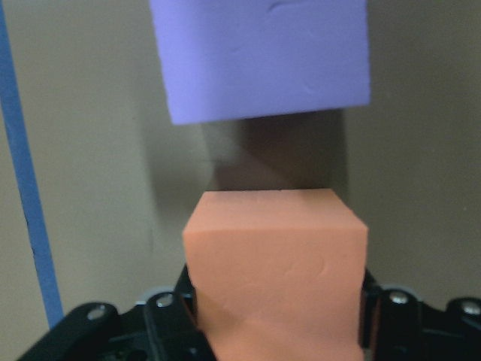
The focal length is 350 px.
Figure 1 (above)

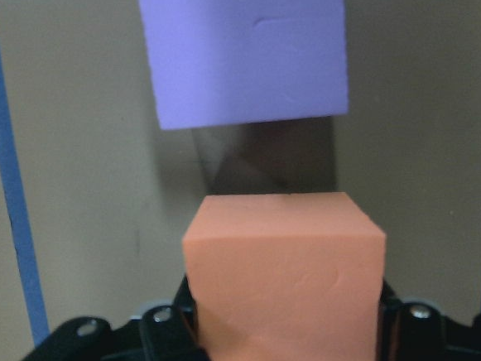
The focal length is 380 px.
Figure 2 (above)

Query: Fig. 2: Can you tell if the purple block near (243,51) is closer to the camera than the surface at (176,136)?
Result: yes
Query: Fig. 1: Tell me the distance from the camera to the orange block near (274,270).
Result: The depth is 11.8 centimetres.
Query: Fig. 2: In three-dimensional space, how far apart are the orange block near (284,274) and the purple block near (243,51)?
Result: 6.9 centimetres or so.
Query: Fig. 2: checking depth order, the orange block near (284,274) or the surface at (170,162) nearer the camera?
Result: Closer: the orange block near (284,274)
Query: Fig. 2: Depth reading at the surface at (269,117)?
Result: Looks like 12.0 centimetres.
